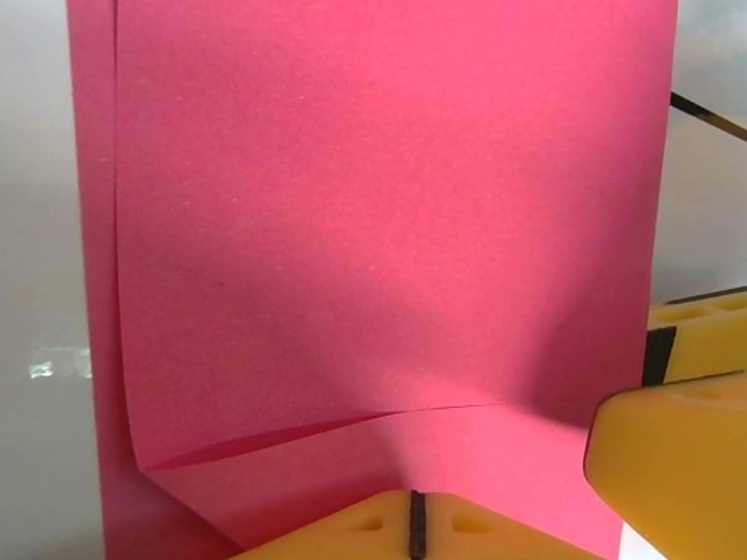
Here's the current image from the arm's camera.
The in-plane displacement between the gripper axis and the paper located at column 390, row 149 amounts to 0.5 centimeters left and 5.3 centimeters up.
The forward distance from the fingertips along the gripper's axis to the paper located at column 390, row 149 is 2.5 centimeters.
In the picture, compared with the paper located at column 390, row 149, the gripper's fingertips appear lower.
